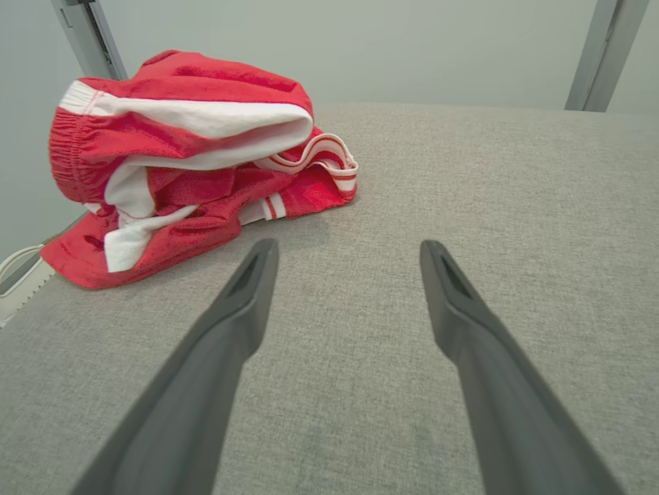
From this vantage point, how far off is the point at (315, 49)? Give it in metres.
About 0.653 m.
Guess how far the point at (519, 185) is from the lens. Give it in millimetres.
About 263 mm.
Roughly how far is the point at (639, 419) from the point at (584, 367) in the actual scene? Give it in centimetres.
About 2.9 cm.
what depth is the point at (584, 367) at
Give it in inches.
About 6.5 in.
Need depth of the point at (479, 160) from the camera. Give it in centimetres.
About 29.4 cm.
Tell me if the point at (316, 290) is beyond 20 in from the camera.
No.
